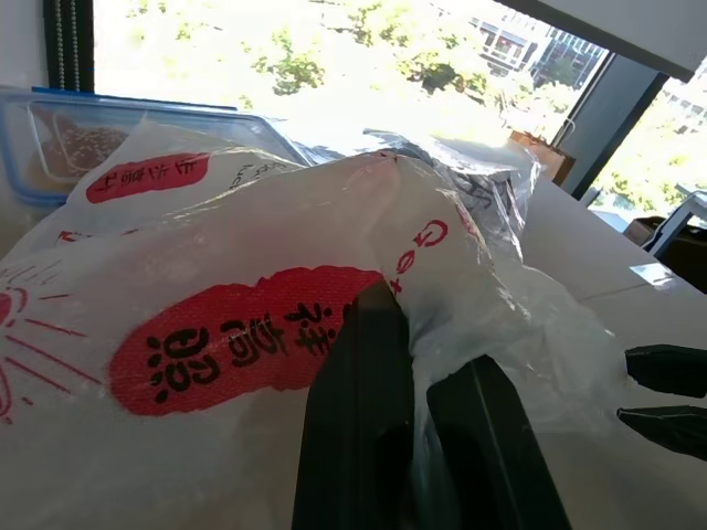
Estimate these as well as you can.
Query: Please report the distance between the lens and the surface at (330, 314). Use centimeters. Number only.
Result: 10.0
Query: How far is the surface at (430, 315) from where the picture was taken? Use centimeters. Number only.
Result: 7.6
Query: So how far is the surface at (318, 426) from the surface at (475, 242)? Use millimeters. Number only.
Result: 47
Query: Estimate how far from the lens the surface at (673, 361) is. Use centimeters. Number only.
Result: 21.8
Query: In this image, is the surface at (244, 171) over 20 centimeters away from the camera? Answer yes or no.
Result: no
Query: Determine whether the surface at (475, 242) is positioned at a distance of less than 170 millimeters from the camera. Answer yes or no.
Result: yes
